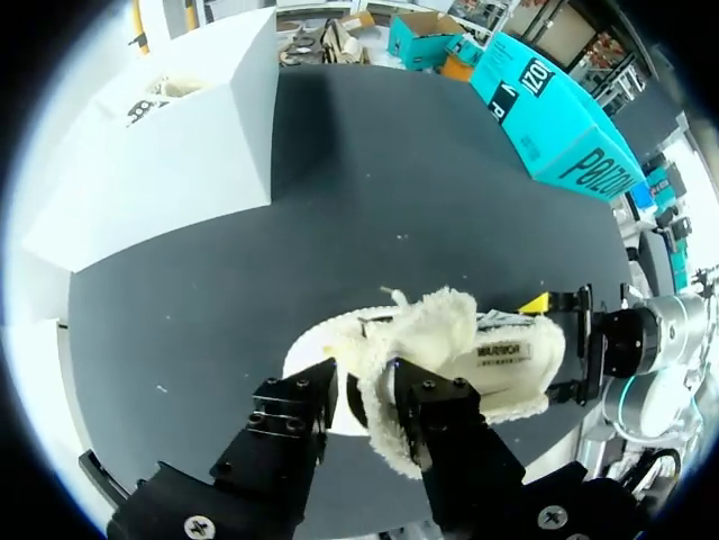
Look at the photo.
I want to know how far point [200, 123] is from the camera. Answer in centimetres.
Approx. 9 centimetres
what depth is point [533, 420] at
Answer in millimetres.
Approx. 199 millimetres
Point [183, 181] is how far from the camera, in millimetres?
Approx. 134 millimetres
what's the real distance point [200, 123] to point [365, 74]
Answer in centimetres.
Approx. 33 centimetres
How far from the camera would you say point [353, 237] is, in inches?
Approx. 9 inches
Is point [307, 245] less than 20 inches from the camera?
Yes
